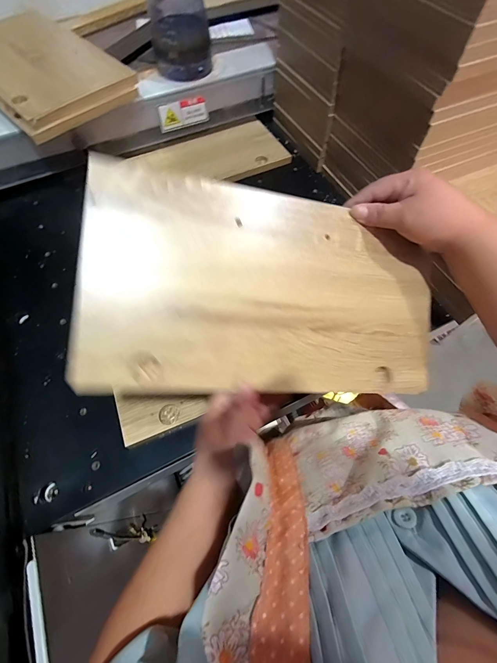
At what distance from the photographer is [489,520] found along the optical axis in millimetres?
168

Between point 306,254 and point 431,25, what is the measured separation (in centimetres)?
27.5

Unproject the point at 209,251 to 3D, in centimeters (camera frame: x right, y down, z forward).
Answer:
(-3.6, -7.4, 28.3)

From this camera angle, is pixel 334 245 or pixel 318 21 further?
pixel 318 21

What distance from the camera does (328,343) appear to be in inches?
12.49

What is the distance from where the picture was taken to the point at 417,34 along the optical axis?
0.33m

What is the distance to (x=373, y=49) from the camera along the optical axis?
1.297ft

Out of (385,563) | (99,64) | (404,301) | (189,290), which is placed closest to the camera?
(385,563)

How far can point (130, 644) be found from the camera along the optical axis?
0.23m

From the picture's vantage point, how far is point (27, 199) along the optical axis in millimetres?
588

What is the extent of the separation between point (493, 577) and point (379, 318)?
0.748 ft

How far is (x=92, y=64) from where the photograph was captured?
51.7 cm

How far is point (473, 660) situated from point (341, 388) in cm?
20.3

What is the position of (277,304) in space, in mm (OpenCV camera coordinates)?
(29, -27, 301)

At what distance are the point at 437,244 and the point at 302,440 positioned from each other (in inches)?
9.12

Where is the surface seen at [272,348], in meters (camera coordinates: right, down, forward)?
(0.023, 0.017, 0.297)

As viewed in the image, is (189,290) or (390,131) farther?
(390,131)

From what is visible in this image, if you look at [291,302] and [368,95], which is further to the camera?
[368,95]

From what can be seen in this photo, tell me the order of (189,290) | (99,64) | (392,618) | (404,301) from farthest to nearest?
1. (99,64)
2. (404,301)
3. (189,290)
4. (392,618)

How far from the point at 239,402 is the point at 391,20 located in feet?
1.54

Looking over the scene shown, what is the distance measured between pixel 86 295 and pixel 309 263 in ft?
0.69

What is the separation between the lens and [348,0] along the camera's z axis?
39.9 cm

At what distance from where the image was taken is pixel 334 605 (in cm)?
15.3
